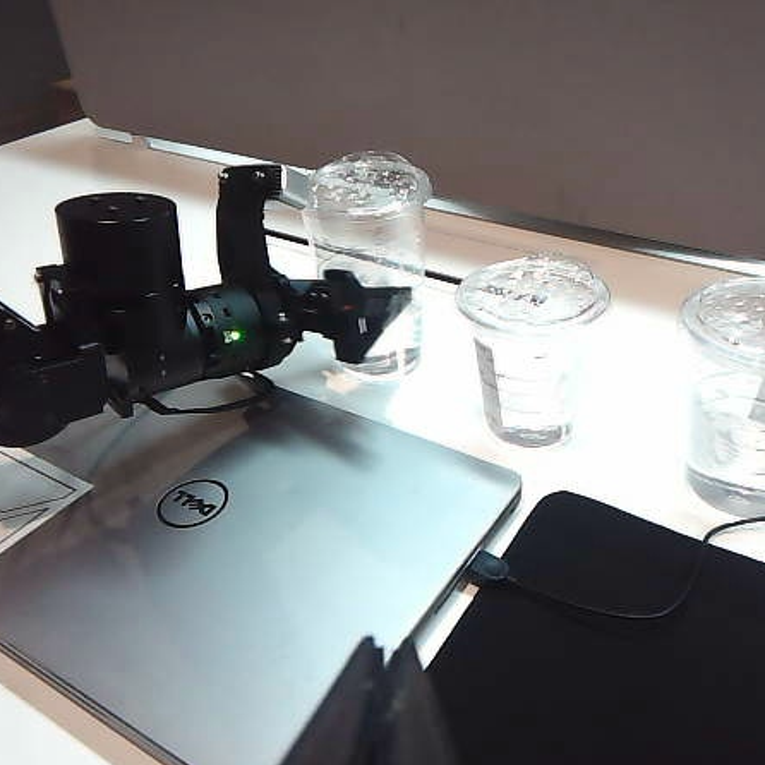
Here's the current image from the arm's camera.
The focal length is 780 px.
Q1. Pretend the robot grabs the laptop lid at [234, 542] and brings it to the cup at [373, 216]. Does the gripper carry it left or right in the frame? Return JSON.
A1. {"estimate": "right"}

Q2. Which direction on screen, down or up, brings the cup at [373, 216] to the laptop lid at [234, 542]? Return JSON.
A2. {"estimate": "down"}

